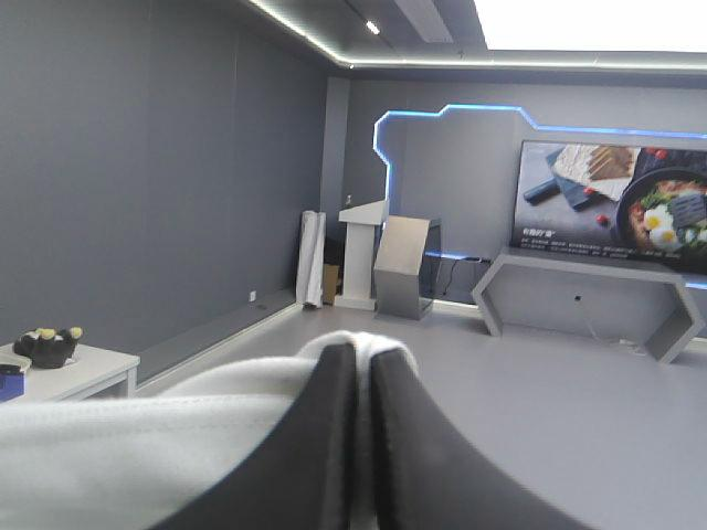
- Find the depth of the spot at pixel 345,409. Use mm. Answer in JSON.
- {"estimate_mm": 93}
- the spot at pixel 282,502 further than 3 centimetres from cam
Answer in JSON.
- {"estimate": true}
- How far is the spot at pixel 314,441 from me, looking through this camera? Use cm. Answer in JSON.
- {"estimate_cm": 8.0}
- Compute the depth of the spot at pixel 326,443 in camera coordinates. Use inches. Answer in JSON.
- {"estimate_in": 3.1}
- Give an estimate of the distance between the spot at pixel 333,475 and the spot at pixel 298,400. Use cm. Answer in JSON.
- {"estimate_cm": 2.2}
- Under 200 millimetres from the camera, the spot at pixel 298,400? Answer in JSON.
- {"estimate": true}
